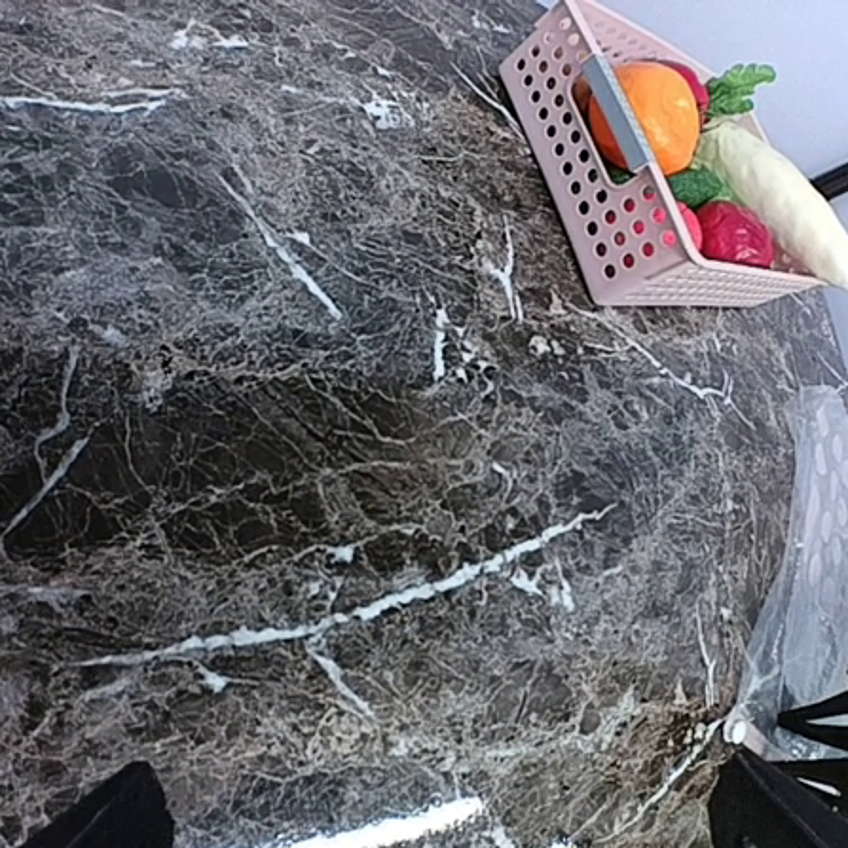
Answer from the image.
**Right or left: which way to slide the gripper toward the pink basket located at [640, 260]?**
Pretty sure it's right.

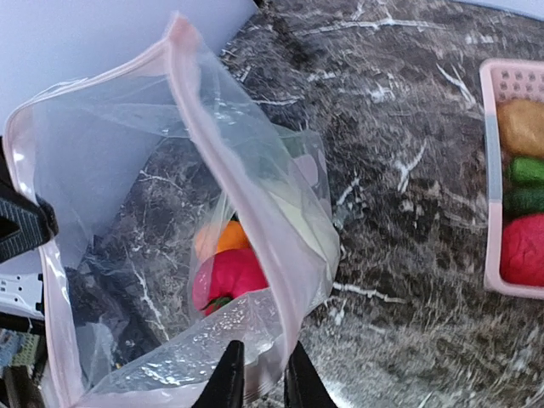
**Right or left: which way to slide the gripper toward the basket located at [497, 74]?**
Pretty sure it's right.

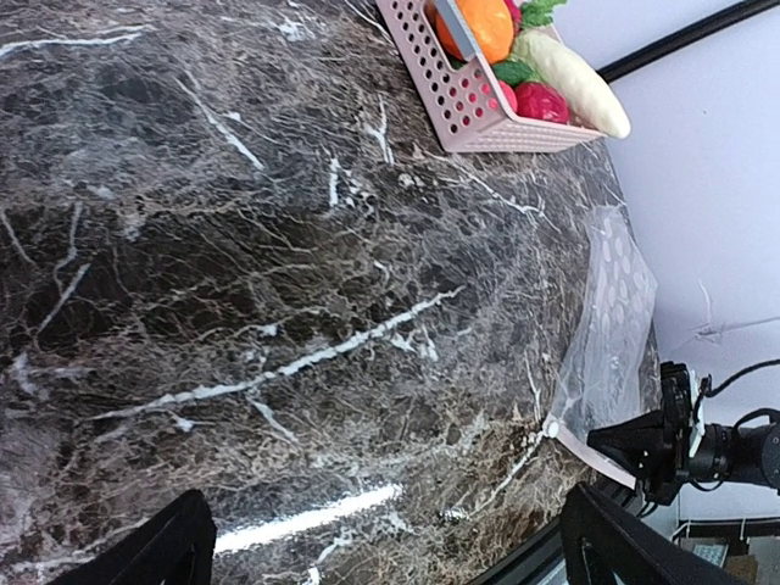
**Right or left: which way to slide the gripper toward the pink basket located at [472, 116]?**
Pretty sure it's right.

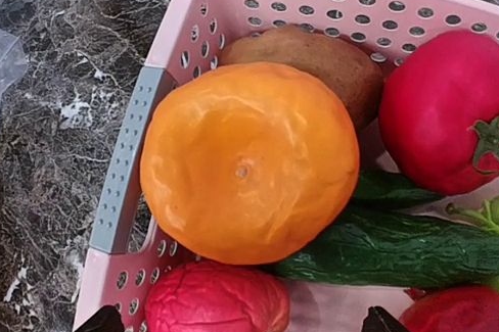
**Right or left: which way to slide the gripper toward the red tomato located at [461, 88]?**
Pretty sure it's right.

